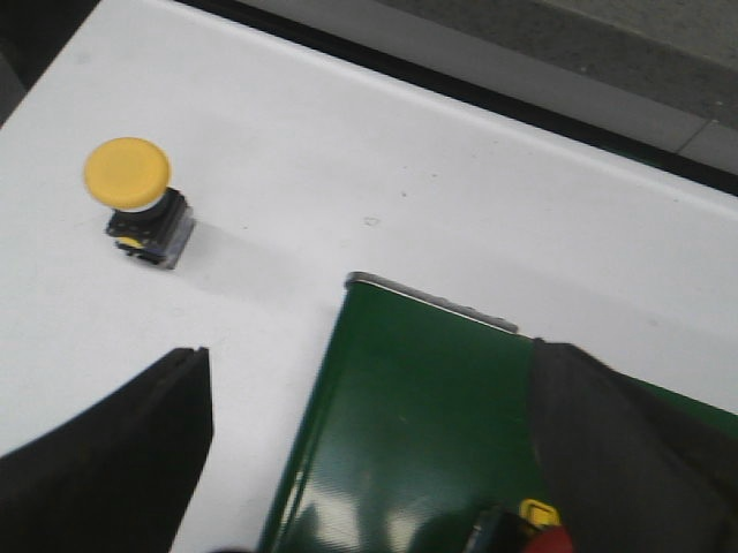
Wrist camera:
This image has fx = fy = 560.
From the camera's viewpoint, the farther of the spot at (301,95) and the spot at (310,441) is the spot at (301,95).
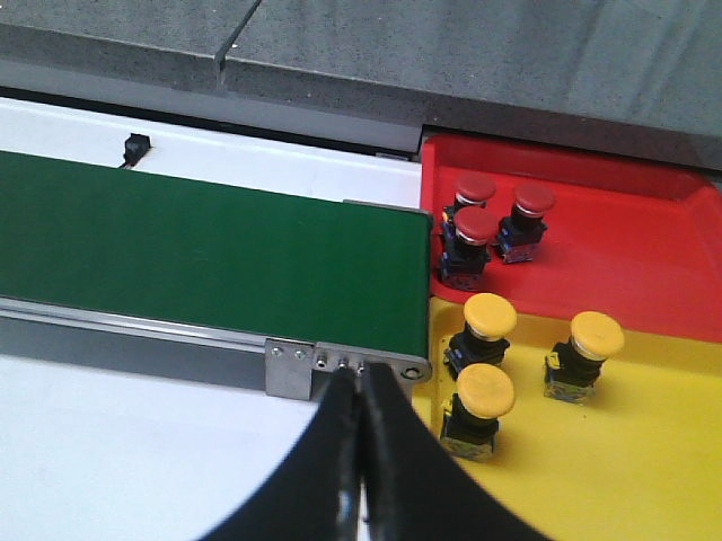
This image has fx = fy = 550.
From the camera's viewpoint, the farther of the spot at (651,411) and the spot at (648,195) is the spot at (648,195).
